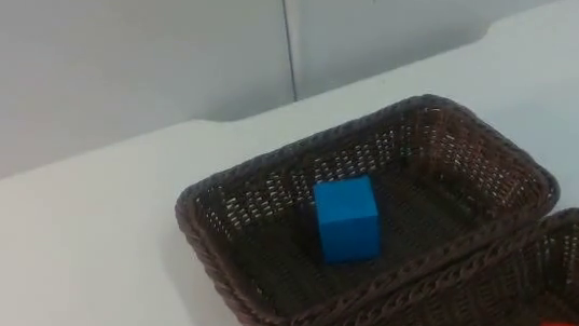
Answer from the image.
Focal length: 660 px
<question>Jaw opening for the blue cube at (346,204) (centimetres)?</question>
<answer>5.0 cm</answer>
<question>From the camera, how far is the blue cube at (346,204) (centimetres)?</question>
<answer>55.1 cm</answer>
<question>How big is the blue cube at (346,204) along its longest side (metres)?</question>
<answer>0.070 m</answer>
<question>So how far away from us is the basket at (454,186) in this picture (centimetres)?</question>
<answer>64.1 cm</answer>
